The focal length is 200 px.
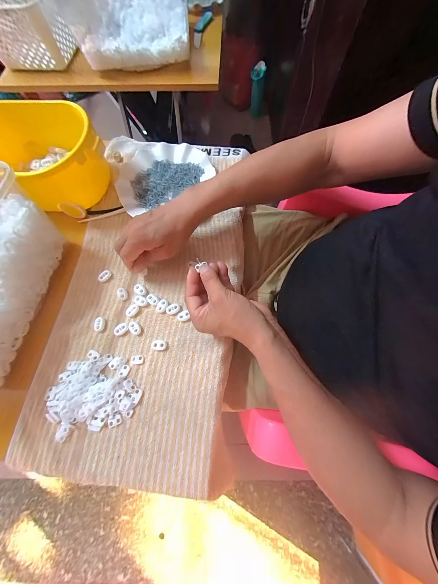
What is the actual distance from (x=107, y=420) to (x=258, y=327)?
0.805 feet

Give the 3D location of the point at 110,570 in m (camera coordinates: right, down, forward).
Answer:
(-0.327, 0.840, 0.610)

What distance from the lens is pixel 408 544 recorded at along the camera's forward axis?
183mm

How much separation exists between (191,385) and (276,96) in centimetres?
150.4

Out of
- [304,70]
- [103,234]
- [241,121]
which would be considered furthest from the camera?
[241,121]

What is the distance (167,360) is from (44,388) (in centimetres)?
18.2

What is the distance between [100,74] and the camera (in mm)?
529

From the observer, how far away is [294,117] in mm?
1197

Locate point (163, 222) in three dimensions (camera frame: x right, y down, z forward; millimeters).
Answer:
(-76, -95, 276)

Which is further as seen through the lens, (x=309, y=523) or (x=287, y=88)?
(x=287, y=88)

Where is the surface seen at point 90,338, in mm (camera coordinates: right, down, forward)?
(-201, 73, 316)

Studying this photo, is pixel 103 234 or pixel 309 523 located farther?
pixel 309 523

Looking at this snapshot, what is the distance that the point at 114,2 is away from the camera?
55.2 cm

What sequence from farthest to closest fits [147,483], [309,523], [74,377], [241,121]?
1. [241,121]
2. [309,523]
3. [74,377]
4. [147,483]

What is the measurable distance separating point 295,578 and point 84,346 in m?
0.892

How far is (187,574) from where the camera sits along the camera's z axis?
2.072ft

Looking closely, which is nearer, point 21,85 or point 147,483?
point 147,483

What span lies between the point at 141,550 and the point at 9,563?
0.410 metres

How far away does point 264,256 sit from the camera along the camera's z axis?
0.431 metres

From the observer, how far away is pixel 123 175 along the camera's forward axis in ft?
1.277

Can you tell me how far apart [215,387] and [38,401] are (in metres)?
0.256

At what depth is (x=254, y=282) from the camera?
17.27 inches

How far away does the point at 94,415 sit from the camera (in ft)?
0.909
